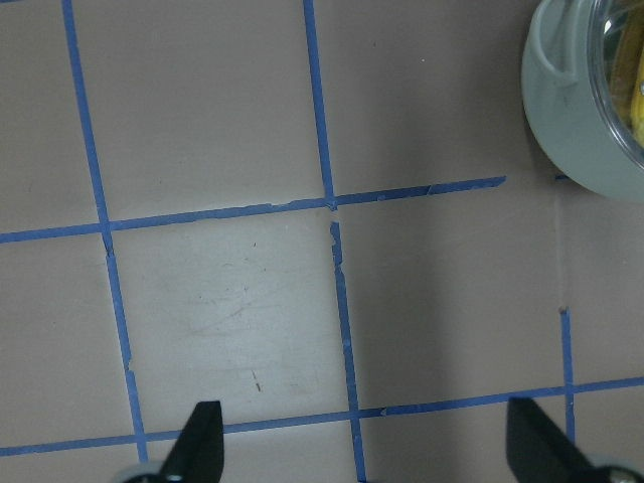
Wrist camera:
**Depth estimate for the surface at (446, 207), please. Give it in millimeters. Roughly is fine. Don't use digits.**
Four hundred eighty-seven millimetres.

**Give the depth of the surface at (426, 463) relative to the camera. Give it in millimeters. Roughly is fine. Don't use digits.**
Five hundred twenty-four millimetres.

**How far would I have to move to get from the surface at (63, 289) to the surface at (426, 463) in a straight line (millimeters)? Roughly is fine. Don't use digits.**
Four hundred thirty-eight millimetres.

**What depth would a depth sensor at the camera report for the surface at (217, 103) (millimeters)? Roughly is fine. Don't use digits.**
Four hundred seventy-one millimetres.

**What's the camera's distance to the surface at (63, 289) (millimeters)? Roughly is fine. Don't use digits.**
Four hundred ninety-three millimetres.

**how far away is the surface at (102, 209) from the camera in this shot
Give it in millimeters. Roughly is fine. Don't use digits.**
Four hundred eighty-three millimetres.

